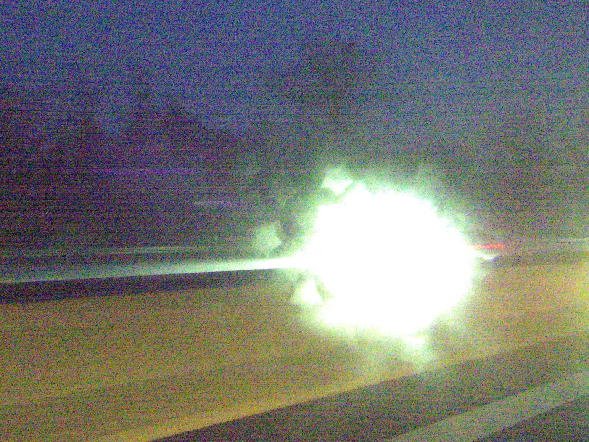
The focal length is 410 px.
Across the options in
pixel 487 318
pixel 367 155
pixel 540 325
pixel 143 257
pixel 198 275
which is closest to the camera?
pixel 198 275

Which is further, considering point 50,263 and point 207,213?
point 207,213

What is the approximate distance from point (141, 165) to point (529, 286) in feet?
171

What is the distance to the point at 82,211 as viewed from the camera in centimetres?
5618

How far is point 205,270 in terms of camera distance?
203 inches

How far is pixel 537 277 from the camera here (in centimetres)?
587

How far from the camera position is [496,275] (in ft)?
17.5

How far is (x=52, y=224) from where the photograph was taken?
26634 mm

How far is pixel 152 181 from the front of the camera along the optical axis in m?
53.9

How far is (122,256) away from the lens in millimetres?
20298

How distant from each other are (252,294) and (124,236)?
24.6 metres

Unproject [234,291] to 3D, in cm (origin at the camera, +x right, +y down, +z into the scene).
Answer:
(-49, 55, 335)

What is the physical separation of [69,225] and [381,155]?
103ft

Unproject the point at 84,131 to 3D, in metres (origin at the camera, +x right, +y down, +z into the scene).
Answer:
(-28.91, -11.89, 55.49)

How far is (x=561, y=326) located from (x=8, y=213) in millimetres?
52279

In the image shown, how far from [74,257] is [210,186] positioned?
3785 cm

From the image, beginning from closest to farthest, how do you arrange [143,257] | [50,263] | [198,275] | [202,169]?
[198,275] → [50,263] → [143,257] → [202,169]

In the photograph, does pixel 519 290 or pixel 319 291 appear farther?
pixel 519 290

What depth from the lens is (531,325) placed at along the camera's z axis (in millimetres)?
5373

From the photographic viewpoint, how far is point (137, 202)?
2030 inches

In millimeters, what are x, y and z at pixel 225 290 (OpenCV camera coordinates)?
(-558, 539, 3311)

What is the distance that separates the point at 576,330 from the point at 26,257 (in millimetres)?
19981

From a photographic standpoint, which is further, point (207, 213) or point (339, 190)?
point (207, 213)
